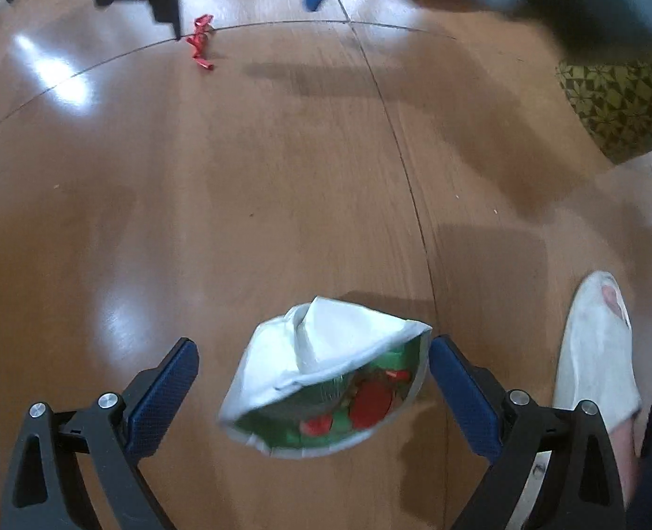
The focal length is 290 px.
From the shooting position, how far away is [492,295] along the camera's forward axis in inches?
6.51

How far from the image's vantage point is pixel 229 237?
146 mm

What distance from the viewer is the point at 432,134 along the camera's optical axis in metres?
0.176

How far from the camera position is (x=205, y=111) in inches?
6.06

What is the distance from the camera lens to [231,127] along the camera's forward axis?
0.155m

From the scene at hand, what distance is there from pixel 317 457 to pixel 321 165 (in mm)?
166

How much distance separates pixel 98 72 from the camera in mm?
146

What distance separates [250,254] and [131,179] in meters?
0.091

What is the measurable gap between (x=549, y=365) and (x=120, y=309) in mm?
299

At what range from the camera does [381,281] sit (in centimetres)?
15.5

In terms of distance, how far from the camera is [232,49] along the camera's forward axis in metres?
0.164

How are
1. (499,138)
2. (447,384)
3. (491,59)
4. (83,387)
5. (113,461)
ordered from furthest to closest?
(491,59)
(499,138)
(83,387)
(447,384)
(113,461)

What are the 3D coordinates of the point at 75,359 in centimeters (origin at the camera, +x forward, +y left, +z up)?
(11.9, 15.1, -5.9)

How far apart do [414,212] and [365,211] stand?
3.1 centimetres

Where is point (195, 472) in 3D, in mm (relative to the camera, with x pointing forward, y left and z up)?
(122, 73, -121)

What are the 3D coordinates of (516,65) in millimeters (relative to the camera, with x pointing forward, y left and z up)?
(219, -225, 226)

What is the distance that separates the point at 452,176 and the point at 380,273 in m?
0.085

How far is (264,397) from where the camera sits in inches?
3.65

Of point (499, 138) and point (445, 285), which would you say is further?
point (499, 138)

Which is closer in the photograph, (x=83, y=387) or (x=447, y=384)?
(x=447, y=384)

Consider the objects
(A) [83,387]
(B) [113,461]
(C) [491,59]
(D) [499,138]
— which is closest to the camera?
(B) [113,461]

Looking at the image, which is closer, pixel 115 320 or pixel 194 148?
pixel 115 320

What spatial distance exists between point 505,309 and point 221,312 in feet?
0.577
